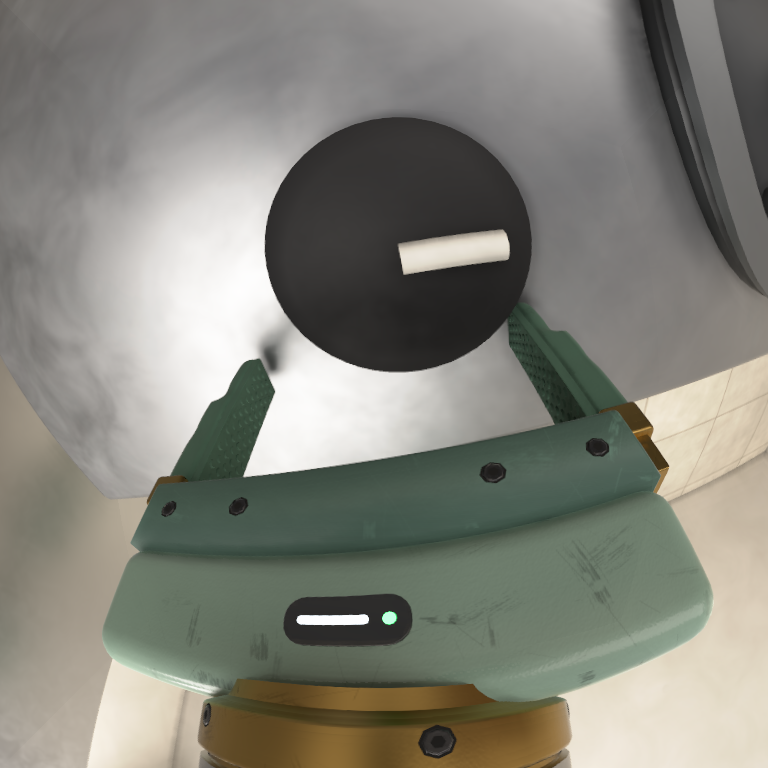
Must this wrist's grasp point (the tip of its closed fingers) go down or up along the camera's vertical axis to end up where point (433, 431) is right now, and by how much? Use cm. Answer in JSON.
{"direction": "down", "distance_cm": 4.1}

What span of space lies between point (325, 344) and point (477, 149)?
8.3cm

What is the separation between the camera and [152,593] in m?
0.05

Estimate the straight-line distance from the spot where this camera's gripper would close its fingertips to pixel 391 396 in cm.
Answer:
3.3

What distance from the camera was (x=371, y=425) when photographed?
0.19m

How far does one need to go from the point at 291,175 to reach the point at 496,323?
0.09m

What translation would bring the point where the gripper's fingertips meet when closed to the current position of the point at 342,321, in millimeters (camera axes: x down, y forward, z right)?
(-6, -37, -13)

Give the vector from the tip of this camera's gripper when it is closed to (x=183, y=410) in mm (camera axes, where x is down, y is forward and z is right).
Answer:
(31, 30, -117)

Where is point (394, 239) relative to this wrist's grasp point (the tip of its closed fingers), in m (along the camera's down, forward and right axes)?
(-0.028, -0.053, 0.004)

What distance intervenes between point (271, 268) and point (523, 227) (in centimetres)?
8.4

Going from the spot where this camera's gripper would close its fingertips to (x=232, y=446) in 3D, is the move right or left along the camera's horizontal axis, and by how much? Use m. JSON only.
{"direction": "left", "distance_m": 0.054}

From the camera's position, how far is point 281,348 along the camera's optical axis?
0.16 metres

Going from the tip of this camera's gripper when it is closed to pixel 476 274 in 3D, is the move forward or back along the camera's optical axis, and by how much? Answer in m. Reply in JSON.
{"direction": "back", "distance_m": 0.047}

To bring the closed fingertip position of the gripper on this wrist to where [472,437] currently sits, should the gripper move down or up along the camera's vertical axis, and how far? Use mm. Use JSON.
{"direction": "down", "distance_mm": 45}

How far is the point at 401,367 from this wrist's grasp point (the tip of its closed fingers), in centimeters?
2.6

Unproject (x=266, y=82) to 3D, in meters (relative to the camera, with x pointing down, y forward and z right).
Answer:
(-0.116, 0.094, -0.045)

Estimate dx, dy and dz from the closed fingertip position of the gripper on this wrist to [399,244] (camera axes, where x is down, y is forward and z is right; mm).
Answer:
(-27, -52, 5)

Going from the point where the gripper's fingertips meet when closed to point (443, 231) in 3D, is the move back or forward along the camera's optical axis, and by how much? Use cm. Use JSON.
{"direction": "back", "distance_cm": 5.4}

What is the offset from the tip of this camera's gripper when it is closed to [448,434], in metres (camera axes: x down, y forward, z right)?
(0.043, 0.039, 0.036)

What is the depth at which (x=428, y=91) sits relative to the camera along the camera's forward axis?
0.10 meters
